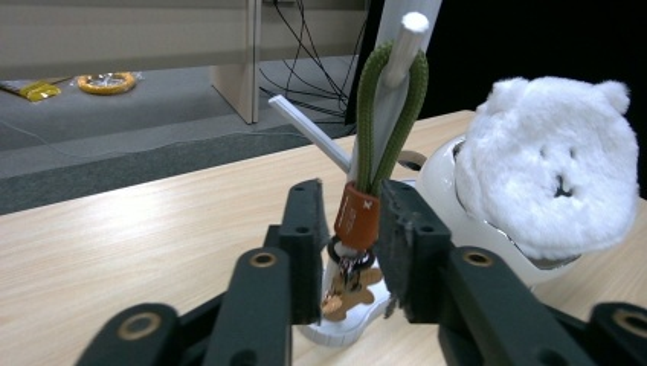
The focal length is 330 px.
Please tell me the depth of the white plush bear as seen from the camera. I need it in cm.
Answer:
The white plush bear sits about 24 centimeters away.
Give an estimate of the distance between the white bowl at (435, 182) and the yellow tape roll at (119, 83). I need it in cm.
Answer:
Close to 208 centimeters.
